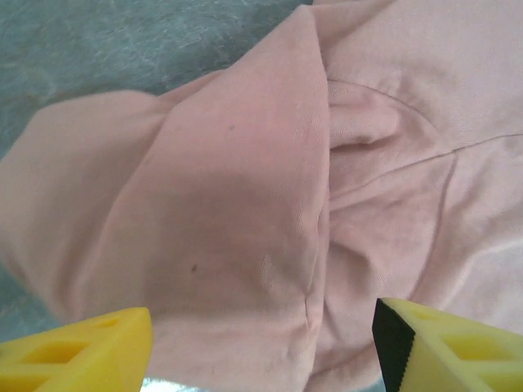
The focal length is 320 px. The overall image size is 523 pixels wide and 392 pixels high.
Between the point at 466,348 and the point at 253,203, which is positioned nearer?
the point at 466,348

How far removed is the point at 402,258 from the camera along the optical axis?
0.515 feet

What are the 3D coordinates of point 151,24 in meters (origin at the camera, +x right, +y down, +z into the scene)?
(-0.059, -0.095, 0.177)

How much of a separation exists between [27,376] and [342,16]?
0.560 ft

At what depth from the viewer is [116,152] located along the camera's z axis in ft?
0.48

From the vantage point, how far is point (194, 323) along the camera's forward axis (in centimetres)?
13.0

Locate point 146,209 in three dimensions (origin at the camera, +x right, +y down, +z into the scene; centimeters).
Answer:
(-4.6, 0.5, 13.4)

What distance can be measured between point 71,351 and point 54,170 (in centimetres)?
10.5

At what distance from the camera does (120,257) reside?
0.13 m

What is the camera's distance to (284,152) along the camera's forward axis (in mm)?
135

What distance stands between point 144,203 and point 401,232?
12.2 centimetres

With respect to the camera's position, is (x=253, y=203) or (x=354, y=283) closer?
(x=253, y=203)

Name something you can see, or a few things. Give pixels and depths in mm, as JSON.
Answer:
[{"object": "t-shirt", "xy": [246, 188], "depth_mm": 132}]

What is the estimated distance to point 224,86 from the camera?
0.14 metres

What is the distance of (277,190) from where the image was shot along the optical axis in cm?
13.3

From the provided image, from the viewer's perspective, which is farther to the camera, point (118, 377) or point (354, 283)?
point (354, 283)

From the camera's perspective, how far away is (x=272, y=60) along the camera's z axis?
0.466 ft

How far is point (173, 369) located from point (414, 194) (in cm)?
13.9
